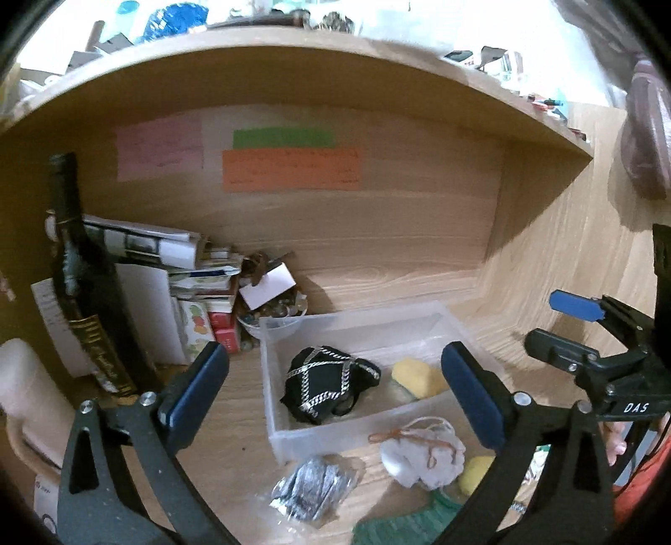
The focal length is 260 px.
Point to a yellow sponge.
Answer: (415, 377)
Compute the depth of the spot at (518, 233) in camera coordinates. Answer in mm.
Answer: 413 mm
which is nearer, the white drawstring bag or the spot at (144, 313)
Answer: The white drawstring bag
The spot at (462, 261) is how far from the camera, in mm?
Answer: 506 mm
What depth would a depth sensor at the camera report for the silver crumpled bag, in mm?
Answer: 158 mm
